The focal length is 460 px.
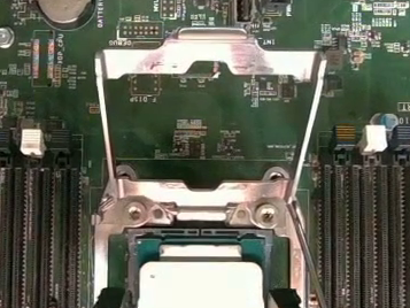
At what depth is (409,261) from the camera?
16.9cm

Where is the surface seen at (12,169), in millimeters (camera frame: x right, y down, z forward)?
(-69, 6, 159)

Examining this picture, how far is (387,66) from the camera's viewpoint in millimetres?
173

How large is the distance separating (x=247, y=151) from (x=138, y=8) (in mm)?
67

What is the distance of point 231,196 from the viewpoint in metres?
0.161

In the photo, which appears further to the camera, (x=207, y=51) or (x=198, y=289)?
(x=198, y=289)

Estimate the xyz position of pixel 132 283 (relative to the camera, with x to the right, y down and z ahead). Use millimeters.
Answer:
(-26, 46, 163)

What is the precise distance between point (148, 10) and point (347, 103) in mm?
82

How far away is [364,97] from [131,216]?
0.315ft

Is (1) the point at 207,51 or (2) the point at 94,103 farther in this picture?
(2) the point at 94,103

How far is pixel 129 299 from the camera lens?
0.525 ft

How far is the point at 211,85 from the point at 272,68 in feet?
0.169

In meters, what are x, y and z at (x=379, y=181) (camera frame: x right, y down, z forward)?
(0.062, 0.009, 0.168)

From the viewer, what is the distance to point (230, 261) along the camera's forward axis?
163 mm

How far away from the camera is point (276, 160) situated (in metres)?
0.170

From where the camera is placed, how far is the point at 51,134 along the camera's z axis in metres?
0.159

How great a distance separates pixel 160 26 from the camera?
168mm

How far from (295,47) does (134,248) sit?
0.094 meters

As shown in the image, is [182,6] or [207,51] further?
[182,6]

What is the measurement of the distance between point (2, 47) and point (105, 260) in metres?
0.088

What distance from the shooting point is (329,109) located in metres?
0.172
